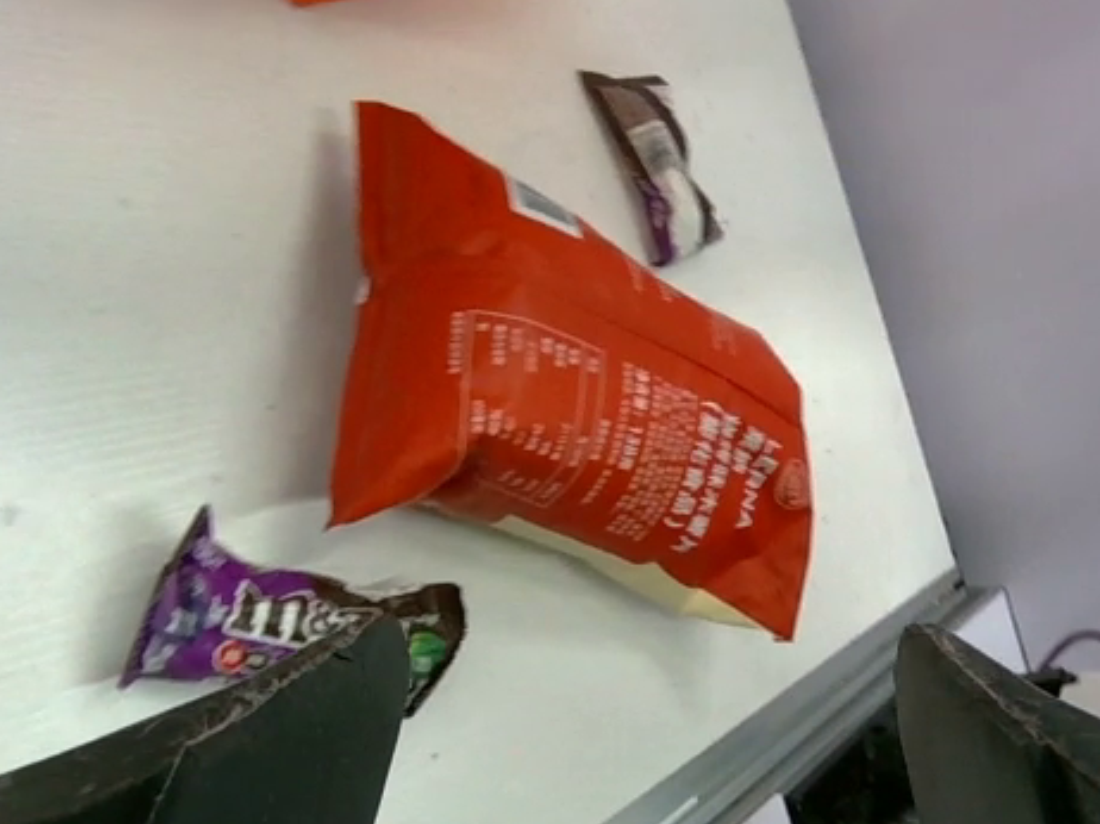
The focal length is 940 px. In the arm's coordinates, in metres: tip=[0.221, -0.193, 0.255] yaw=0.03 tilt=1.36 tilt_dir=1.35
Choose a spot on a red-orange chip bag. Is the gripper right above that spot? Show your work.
Red-orange chip bag: pixel (541, 394)
Where the gripper would land: (96, 755)
Gap right in the picture ≈ 0.093 m
Gap up in the picture ≈ 0.135 m
Picture right, in the arm's axes = (cos(yaw), sin(yaw)) = (cos(0.03), sin(0.03)) = (1.000, 0.030)
Picture up, in the arm's axes = (-sin(yaw), cos(yaw)) = (-0.030, 1.000)
Move = gap right * picture right + gap up * picture up = 0.093 * (1.000, 0.030) + 0.135 * (-0.030, 1.000) = (0.089, 0.138) m
Goal = tip + move = (0.221, -0.193) + (0.089, 0.138) = (0.310, -0.055) m
Distance to move = sqrt(0.089^2 + 0.138^2) = 0.164 m
Lined up (within 0.02 m)? 0.164 >= 0.02, so no
